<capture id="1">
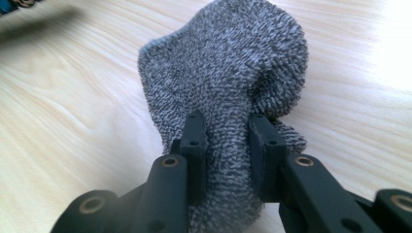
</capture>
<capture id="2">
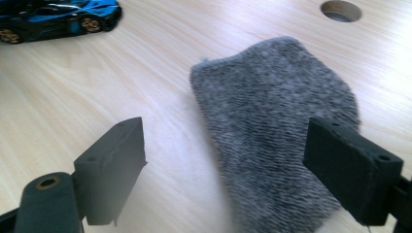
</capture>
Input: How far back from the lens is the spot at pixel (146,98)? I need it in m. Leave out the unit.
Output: 0.197
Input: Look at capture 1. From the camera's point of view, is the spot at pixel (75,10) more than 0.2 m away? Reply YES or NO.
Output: YES
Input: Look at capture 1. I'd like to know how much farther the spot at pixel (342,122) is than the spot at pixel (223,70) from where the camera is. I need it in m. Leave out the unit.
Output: 0.045
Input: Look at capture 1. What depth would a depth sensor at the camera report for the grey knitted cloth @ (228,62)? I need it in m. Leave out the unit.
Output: 0.094
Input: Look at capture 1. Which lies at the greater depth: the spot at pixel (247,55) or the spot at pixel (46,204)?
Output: spot at pixel (46,204)
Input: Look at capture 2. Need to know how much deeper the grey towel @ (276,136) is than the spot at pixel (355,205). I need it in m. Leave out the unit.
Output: 0.078
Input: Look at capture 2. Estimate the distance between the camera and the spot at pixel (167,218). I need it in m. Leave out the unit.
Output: 0.143
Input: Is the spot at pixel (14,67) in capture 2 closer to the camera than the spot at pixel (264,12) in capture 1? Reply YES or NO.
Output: NO
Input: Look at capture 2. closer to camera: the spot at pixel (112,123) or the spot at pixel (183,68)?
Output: spot at pixel (112,123)
